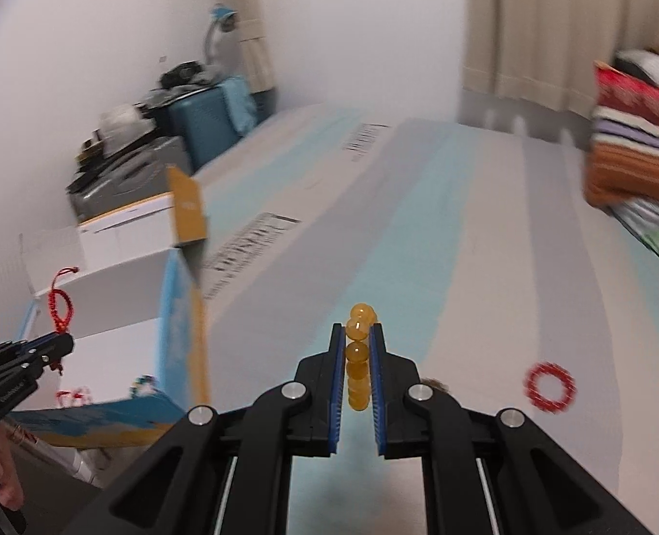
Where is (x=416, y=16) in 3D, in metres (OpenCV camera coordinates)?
(0.279, -0.885, 0.740)

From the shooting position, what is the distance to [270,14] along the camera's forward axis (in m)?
0.909

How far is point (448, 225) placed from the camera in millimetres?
552

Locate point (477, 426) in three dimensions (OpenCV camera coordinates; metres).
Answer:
(0.036, 0.040, 0.060)

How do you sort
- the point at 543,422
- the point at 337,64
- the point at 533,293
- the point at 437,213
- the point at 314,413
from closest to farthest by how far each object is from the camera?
1. the point at 314,413
2. the point at 543,422
3. the point at 533,293
4. the point at 437,213
5. the point at 337,64

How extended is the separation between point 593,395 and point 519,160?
0.723m

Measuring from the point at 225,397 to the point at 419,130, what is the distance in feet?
3.128

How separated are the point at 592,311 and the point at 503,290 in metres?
0.173

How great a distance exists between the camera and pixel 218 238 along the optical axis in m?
0.591

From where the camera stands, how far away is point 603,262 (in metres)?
0.417

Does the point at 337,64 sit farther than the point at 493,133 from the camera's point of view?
Yes

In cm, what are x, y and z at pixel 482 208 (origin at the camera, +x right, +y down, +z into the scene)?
(33.2, -13.0, 58.5)

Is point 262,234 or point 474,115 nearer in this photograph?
point 262,234

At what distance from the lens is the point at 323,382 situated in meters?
0.083

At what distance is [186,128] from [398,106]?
79.7 centimetres

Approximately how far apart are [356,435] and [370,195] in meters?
0.519

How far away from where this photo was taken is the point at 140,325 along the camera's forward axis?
1.402ft

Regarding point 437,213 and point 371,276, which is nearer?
point 371,276

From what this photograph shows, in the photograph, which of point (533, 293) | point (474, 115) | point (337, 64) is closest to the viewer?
point (533, 293)

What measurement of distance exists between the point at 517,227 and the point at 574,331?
273 millimetres

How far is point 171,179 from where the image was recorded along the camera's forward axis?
1.257ft

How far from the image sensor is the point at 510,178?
0.663 metres

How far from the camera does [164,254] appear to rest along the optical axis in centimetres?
38.1
